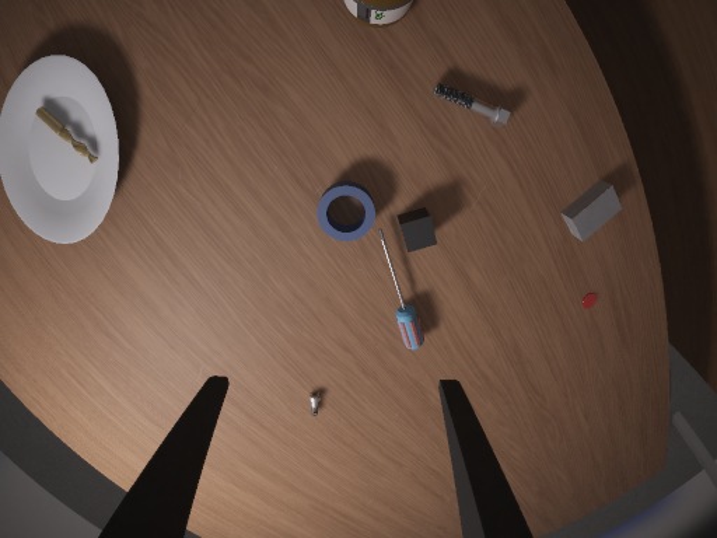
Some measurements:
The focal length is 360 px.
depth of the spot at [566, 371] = 398mm
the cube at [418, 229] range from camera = 292mm
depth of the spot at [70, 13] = 215mm
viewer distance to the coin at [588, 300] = 350mm
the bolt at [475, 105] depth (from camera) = 257mm
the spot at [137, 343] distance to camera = 380mm
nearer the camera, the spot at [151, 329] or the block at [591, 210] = The block at [591, 210]
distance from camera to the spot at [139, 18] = 229mm
